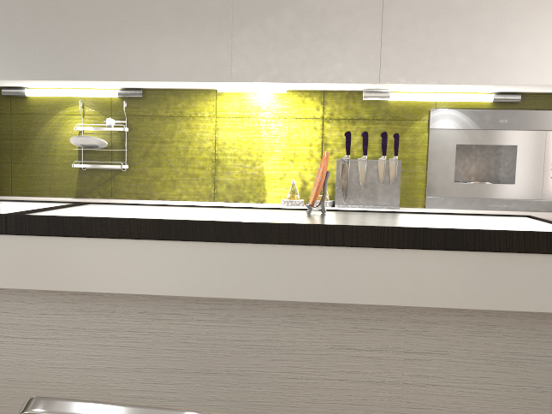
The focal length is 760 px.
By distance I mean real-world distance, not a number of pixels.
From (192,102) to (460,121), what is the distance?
1270mm

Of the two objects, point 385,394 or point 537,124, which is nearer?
point 385,394

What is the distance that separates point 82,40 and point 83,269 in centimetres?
176

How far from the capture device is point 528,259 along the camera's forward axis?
72.8 inches

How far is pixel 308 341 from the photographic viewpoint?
2.11m

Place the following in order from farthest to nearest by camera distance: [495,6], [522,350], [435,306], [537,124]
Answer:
[537,124] → [495,6] → [522,350] → [435,306]

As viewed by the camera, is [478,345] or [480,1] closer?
[478,345]

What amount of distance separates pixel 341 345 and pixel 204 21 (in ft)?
5.91

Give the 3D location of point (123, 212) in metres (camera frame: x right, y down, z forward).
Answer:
(-0.44, 0.02, 2.19)

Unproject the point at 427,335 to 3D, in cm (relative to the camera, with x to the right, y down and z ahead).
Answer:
(41, 35, 208)

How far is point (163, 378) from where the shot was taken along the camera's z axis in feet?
7.04

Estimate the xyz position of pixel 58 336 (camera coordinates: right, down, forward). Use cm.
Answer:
(-63, 38, 216)

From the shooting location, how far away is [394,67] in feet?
10.8

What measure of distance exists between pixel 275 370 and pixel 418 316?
0.43m

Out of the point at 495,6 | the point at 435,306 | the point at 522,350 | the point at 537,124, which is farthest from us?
the point at 537,124

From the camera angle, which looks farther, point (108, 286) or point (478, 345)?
point (478, 345)

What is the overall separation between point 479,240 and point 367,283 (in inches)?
11.3

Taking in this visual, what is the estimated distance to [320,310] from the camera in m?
2.10

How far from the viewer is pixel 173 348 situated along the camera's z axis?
2.14 meters

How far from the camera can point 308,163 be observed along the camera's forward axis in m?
3.69

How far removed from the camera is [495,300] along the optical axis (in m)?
1.86

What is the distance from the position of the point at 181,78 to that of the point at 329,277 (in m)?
1.76

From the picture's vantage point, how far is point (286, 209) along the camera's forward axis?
251 centimetres
